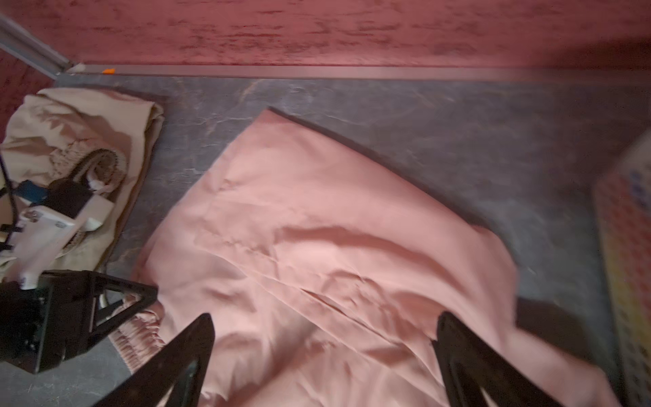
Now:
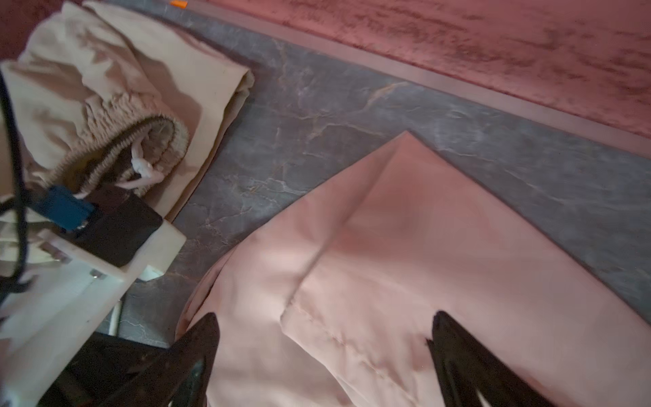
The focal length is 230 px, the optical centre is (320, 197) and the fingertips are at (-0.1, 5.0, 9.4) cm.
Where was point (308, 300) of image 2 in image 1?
[209, 224]
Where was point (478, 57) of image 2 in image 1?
[300, 48]
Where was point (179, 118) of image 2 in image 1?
[115, 147]
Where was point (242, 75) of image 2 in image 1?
[150, 107]
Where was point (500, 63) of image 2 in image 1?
[314, 48]
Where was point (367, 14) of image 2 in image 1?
[225, 42]
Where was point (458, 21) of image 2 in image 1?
[274, 31]
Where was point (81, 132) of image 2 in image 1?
[52, 174]
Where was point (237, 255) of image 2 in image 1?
[168, 217]
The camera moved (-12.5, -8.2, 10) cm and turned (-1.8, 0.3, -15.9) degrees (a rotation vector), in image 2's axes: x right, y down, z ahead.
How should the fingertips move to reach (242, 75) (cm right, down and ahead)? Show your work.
Same point in image 1: (150, 107)
Lens distortion: small
Without the rotation = (150, 107) rotated by (1.8, -0.3, 15.9) degrees = (178, 54)
Disparity in x = 178 - 242 = -64 px
Pixels from centre = 178 - 320 = -142 px
Depth = (focal length · move right - pixels from centre · move ahead) / disparity = (230 · (-12.5) - (-142) · 10) / (-64) = (-2875 - (-1420)) / (-64) = -1455 / (-64) = 22.7 cm
Right of the camera ≈ -7.8 cm
Down from the camera ≈ -11.3 cm
Offset = (right, down, depth) - fingertips = (-7.8, -11.3, 22.7) - (-0.1, 5.0, 9.4) = (-7.7, -16.3, 13.3) cm
Between the fingers? no
